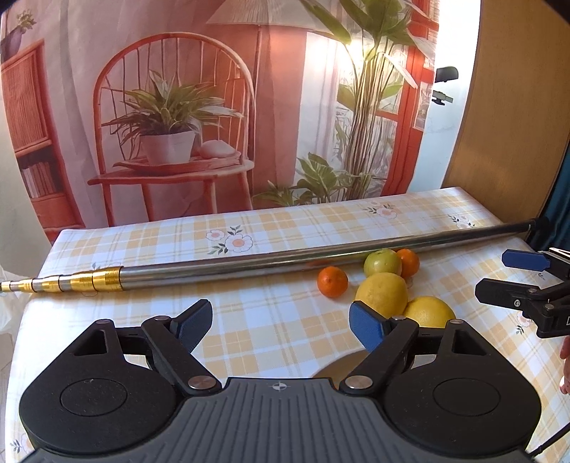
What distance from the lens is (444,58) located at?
602 mm

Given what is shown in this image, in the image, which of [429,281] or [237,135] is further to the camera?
[237,135]

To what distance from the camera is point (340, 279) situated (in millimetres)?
289

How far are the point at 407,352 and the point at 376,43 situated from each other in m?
0.697

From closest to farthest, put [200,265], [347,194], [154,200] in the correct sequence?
1. [200,265]
2. [154,200]
3. [347,194]

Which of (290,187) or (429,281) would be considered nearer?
(429,281)

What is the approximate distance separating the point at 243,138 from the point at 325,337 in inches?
20.68

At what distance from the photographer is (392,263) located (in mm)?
292

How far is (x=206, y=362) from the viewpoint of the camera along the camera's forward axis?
22.9 cm

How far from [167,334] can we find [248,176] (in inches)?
25.41

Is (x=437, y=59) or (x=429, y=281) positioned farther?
(x=437, y=59)

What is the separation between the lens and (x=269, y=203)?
75.7 cm

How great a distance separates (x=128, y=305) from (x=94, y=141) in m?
0.510

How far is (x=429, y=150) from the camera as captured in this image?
1031 mm

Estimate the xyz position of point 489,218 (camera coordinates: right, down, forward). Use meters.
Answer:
(0.479, -0.052, 0.470)

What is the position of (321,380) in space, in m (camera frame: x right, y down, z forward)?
(0.011, 0.036, 0.062)

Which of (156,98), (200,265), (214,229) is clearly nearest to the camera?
(200,265)

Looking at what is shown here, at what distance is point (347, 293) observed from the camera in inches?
12.02

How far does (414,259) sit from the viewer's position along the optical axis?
314 mm

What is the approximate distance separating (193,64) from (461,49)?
85.6cm

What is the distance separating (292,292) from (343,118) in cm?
51.5

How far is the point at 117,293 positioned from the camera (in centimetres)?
27.8

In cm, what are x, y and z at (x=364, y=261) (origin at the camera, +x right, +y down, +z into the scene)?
(11.2, 2.8, 34.1)
